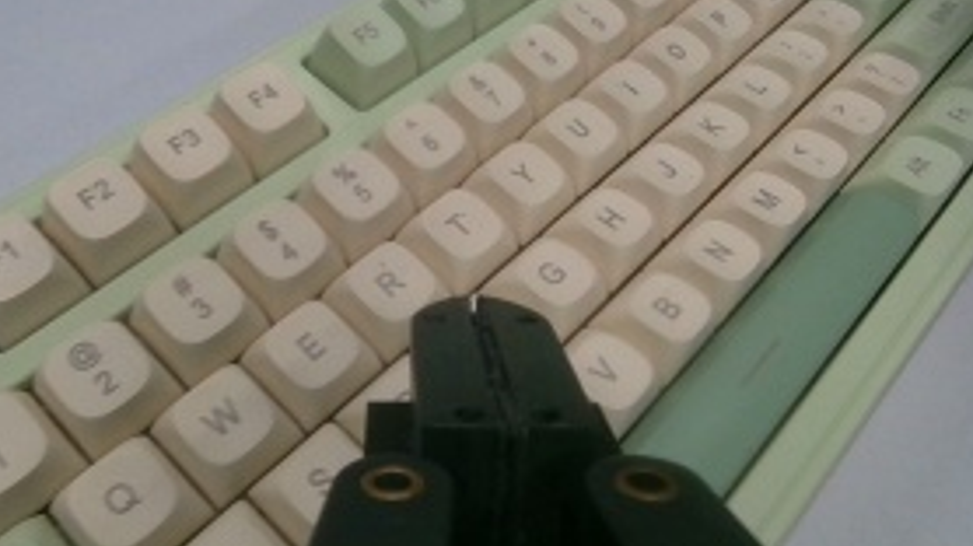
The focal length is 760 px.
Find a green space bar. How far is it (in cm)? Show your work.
Location: (708, 425)
Endpoints: (743, 305), (818, 369)
Span in the image = √((818 - 743)² + (369 - 305)²) = 99 px
Physical span ≈ 1.7 cm
Depth = focal length · physical span / span in the image = 760 · 1.7 / 99 = 13.1 cm
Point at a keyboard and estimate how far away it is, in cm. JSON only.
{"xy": [677, 120], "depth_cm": 16.7}
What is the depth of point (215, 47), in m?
0.214
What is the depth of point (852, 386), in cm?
13.9
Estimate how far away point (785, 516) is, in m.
0.127
